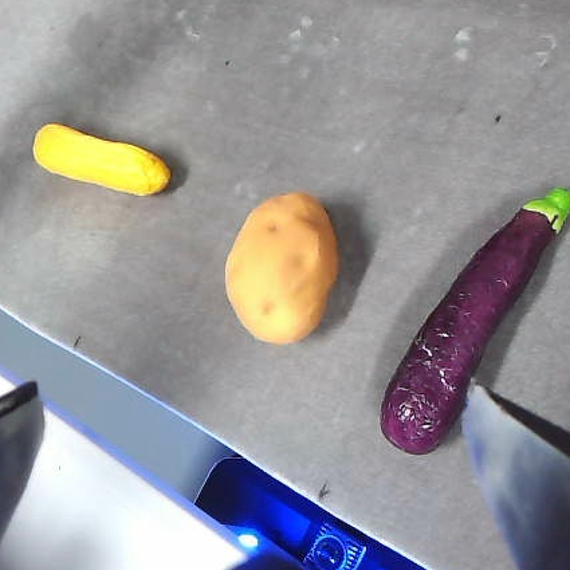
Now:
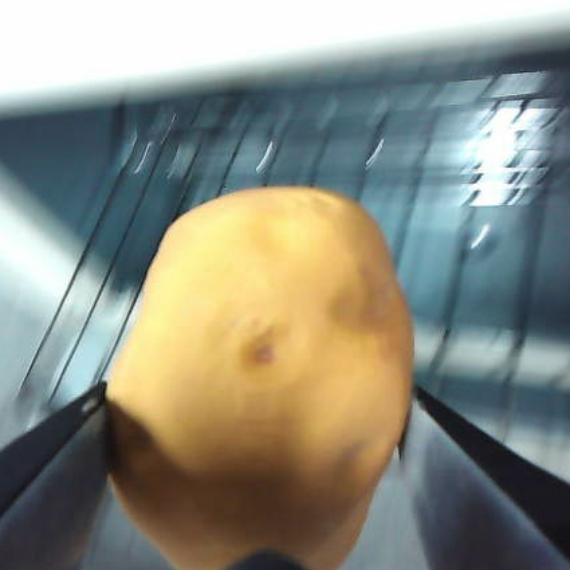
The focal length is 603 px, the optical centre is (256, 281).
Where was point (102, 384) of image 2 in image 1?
on the gripper
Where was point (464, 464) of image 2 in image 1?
on the gripper
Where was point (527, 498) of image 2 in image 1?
on the gripper
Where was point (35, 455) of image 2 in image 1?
on the gripper
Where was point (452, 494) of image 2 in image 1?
on the gripper
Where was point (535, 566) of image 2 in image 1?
on the gripper
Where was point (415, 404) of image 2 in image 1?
on the gripper
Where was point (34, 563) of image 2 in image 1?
on the gripper
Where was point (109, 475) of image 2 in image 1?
on the gripper
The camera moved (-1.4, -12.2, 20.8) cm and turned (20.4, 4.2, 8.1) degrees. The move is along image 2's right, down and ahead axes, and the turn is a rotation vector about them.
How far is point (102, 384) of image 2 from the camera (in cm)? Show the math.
Same point in image 1: it moves with the camera, so can't triangulate
Depth ~ 12.9 cm
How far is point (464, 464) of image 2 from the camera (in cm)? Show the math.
Same point in image 1: it moves with the camera, so can't triangulate
Depth ~ 9.7 cm
